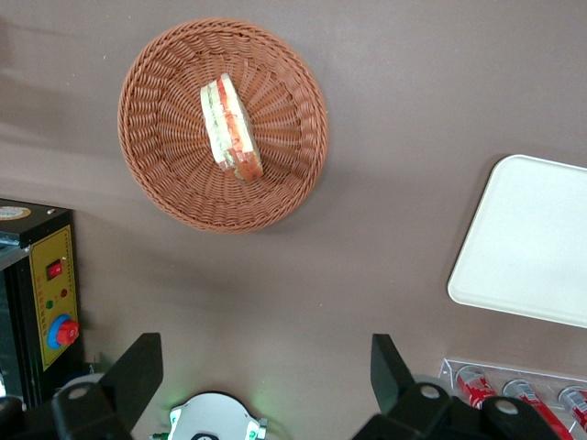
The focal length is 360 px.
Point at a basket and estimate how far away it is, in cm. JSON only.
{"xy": [151, 173], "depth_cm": 53.3}
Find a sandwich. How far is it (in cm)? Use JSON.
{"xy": [231, 129], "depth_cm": 44.2}
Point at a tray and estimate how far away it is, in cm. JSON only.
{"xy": [528, 247], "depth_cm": 58.7}
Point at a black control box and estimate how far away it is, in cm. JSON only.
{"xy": [41, 294], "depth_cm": 54.5}
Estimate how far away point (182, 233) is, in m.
0.609
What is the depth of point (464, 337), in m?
0.658
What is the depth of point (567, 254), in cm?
58.9
